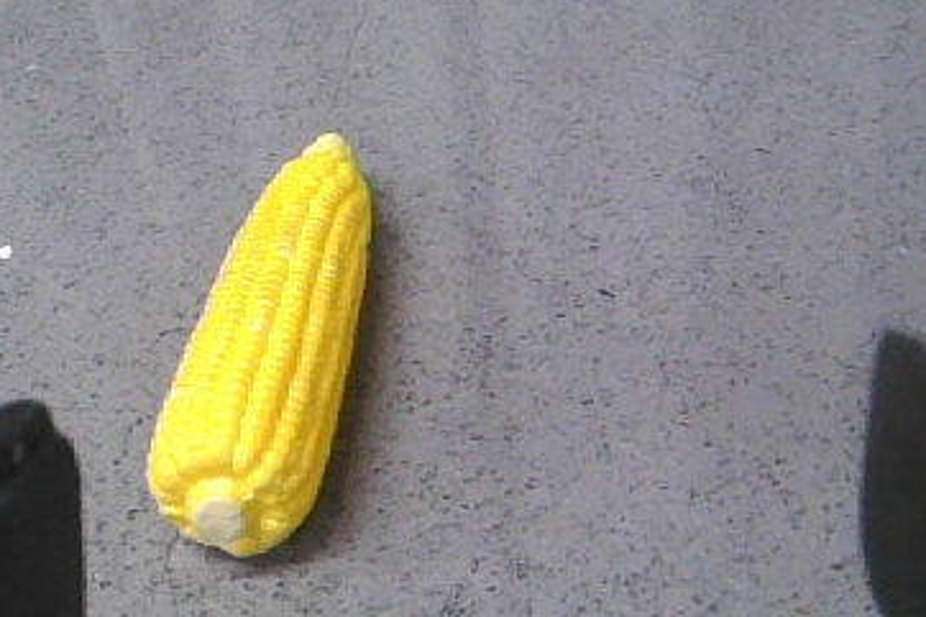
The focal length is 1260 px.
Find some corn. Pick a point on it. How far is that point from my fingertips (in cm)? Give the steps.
Where the fingertips would meet: at (487, 482), depth ≈ 11.7 cm
Corn: at (269, 344), depth ≈ 36.4 cm
Forward = object depth - fingertip depth = 36.4 - 11.7 = 24.7 cm
Right of the fingertips ≈ -5.6 cm
Down from the fingertips ≈ 2.8 cm
Total distance = √(forward² + right² + down²) = √(24.7² + (-5.6)² + 2.8²) = 25.5 cm
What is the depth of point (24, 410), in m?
0.110
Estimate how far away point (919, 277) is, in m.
0.436
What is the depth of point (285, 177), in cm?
44.2
